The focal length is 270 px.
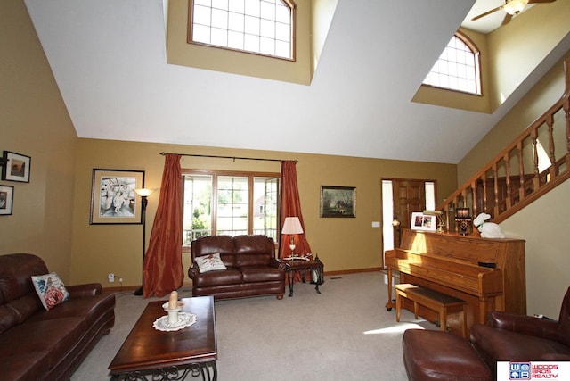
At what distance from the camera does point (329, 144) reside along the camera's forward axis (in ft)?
18.2

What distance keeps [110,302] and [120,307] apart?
43.8 inches

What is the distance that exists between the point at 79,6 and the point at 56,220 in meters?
2.88

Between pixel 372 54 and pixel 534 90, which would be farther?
pixel 534 90

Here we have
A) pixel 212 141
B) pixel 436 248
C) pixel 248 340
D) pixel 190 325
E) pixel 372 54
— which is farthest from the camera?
pixel 212 141

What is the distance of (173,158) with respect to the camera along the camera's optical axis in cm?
478

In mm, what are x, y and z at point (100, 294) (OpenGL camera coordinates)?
(-2060, -1162, -3004)

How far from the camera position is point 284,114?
15.6ft

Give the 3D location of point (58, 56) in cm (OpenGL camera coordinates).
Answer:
(-299, 176, -355)

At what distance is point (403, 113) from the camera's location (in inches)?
202

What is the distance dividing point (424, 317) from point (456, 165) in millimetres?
4848

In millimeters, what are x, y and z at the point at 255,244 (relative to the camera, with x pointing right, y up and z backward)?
(-526, -957, -4746)

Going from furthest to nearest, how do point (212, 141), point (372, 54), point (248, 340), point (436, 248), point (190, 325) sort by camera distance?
1. point (212, 141)
2. point (372, 54)
3. point (436, 248)
4. point (248, 340)
5. point (190, 325)

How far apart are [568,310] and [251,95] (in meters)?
4.26

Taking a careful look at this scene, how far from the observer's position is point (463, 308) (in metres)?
2.89

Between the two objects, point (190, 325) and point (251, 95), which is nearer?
point (190, 325)

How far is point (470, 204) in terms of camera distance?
623cm

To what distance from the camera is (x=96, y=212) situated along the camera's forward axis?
4.55 metres

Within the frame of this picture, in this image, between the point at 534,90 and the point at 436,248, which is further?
the point at 534,90

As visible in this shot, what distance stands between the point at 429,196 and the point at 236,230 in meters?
4.78

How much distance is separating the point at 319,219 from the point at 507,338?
3892 mm

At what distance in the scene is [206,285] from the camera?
154 inches

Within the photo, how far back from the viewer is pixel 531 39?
4938 mm
